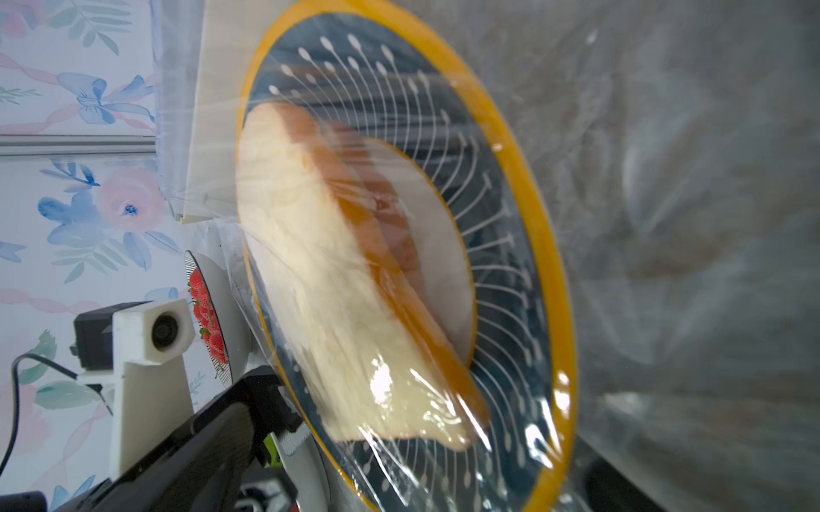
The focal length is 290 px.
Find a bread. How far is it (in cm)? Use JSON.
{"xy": [391, 386], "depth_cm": 11.5}
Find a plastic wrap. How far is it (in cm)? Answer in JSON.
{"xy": [659, 105], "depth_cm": 6.5}
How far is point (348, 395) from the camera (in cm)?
13.8
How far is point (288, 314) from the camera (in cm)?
15.9
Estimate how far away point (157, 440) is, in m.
0.163
